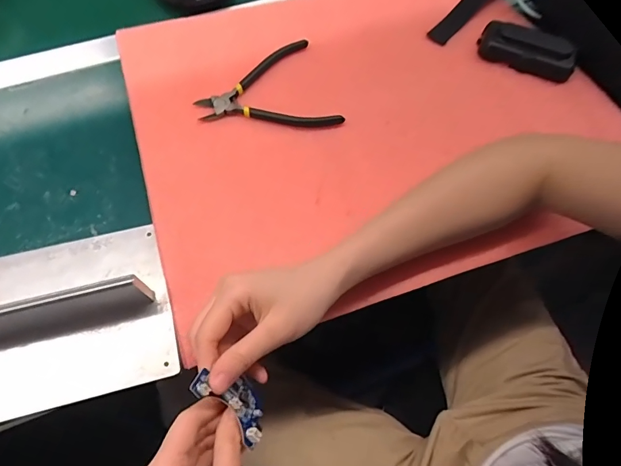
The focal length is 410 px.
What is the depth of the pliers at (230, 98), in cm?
44.8
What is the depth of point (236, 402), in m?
0.278
